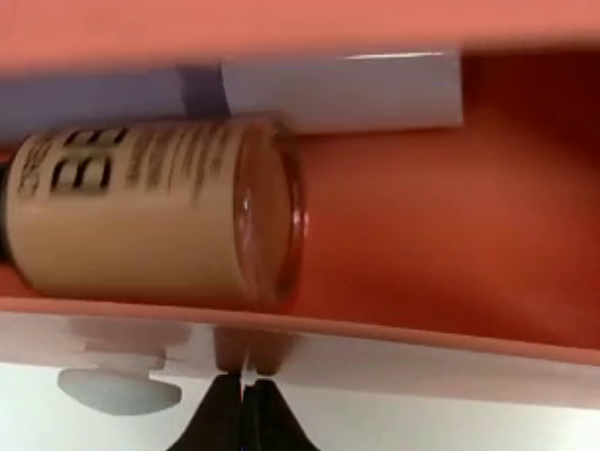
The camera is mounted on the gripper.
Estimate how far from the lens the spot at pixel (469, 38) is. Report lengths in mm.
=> 110 millimeters
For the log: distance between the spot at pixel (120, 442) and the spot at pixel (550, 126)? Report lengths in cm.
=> 16.0 centimeters
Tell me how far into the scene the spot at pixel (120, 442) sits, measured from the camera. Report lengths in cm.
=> 24.3 centimeters
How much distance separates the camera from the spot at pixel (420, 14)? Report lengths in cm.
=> 11.2 centimeters
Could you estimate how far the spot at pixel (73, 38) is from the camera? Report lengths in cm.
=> 12.1 centimeters
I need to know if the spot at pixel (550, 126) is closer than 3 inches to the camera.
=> No
